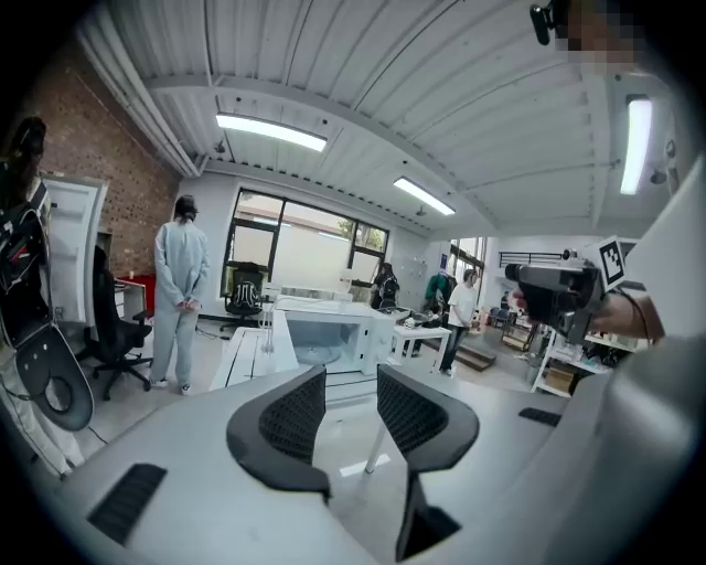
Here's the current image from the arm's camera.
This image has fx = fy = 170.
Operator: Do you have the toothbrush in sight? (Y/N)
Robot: N.
Operator: Pixel 320,278 and the microwave at pixel 331,337: which is further from the camera?
Robot: Pixel 320,278.
